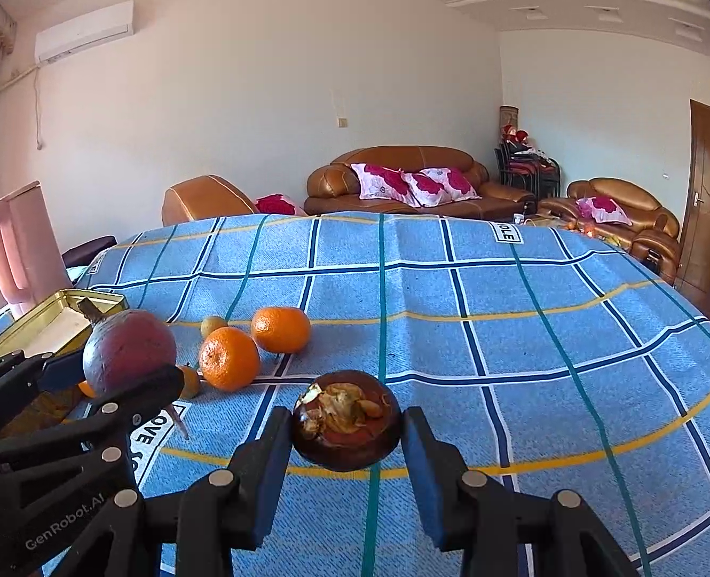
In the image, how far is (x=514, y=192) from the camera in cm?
300.6

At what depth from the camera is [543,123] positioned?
3224mm

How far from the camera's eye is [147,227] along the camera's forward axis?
2090 millimetres

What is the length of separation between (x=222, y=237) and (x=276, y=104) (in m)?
2.418

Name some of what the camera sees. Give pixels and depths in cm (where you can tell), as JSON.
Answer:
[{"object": "pink jug", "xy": [18, 246]}, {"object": "small yellowish fruit", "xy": [213, 325]}, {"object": "purple fruit", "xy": [130, 356], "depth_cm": 11.8}]

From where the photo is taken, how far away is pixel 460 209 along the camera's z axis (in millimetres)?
2469

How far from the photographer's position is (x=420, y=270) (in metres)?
0.341

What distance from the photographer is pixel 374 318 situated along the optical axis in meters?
0.294

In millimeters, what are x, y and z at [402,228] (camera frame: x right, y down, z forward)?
(55, -71, 377)

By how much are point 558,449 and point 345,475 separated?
0.130 metres

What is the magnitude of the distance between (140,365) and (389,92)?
3.326 m

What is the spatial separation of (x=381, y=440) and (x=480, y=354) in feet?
0.552

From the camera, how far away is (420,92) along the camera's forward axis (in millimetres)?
2940

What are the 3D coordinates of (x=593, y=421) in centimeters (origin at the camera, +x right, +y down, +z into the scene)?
(16.3, 8.3, 16.4)

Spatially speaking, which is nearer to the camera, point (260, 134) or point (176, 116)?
point (176, 116)

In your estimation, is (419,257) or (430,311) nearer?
(430,311)

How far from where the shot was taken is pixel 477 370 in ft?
0.741

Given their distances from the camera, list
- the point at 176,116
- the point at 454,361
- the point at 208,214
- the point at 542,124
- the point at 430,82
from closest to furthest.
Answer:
the point at 454,361, the point at 208,214, the point at 176,116, the point at 430,82, the point at 542,124
